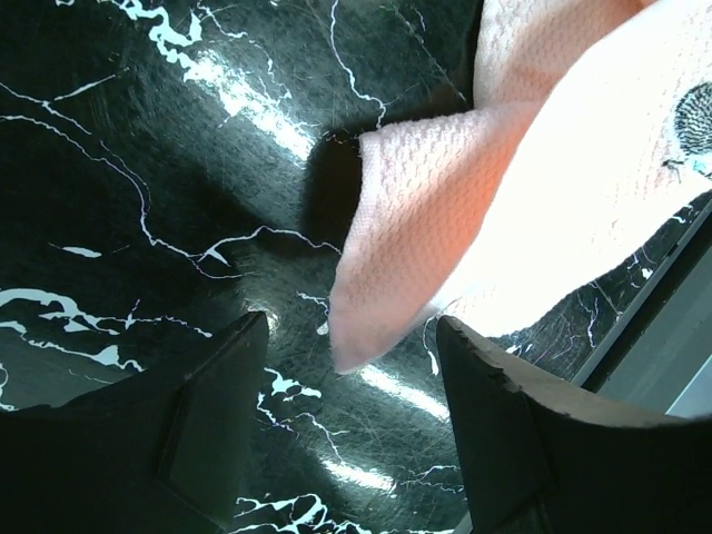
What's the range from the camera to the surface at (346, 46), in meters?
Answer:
0.151
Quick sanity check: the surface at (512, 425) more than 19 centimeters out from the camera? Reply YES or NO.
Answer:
NO
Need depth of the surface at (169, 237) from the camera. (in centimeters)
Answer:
14.8
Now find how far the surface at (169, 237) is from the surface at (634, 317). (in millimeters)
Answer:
313
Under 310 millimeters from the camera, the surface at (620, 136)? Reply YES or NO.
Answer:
YES
